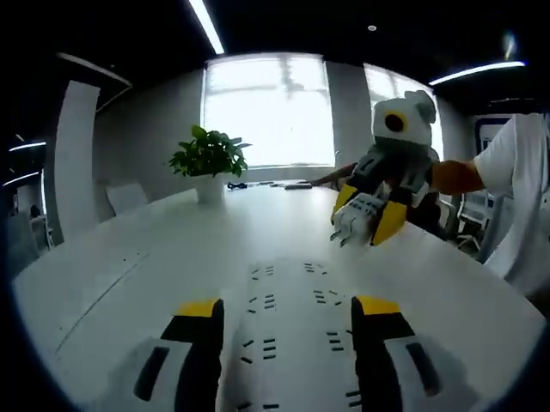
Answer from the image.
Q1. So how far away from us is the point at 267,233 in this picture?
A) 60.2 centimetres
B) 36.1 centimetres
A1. B) 36.1 centimetres

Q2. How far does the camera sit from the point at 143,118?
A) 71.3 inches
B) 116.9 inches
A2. A) 71.3 inches

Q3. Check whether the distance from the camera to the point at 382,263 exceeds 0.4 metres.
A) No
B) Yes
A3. A) No

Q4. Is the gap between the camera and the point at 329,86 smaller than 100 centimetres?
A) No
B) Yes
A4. A) No

